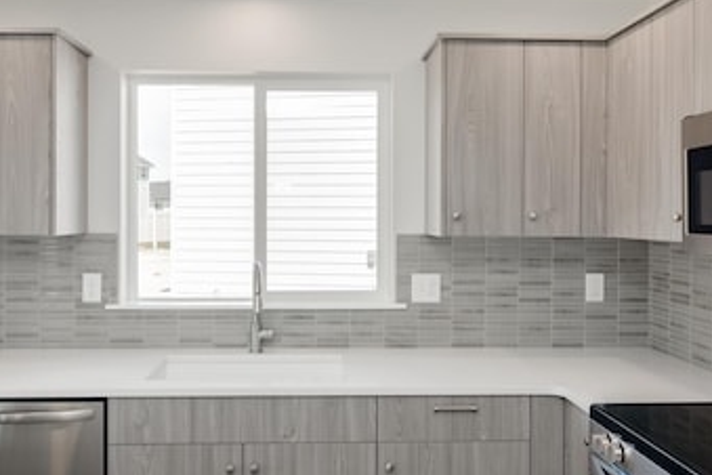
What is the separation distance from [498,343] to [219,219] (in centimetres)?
131

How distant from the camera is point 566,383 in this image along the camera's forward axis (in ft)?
7.86

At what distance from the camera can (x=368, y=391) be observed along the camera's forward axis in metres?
2.37

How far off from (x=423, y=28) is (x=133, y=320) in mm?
1722

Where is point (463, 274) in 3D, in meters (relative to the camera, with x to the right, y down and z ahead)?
(0.45, 0.15, 3.04)

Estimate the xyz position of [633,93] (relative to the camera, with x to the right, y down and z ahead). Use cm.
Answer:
(97, -51, 252)

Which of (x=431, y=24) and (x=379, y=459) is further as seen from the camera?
(x=431, y=24)

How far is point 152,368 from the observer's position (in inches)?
103

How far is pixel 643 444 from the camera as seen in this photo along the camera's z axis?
69.3 inches

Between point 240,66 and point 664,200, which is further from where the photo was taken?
point 240,66

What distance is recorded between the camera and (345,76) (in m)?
3.06

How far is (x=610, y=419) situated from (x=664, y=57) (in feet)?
3.79

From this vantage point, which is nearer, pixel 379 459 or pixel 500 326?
pixel 379 459

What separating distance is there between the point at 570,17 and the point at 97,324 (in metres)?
2.38

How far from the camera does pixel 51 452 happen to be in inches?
89.9

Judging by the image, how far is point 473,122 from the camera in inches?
107

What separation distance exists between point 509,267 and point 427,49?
985 mm

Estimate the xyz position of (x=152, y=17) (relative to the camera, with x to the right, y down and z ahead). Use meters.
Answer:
(-0.85, -0.92, 2.93)

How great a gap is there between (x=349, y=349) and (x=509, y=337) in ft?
2.23

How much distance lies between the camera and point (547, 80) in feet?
8.94

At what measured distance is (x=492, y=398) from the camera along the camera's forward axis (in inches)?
94.6
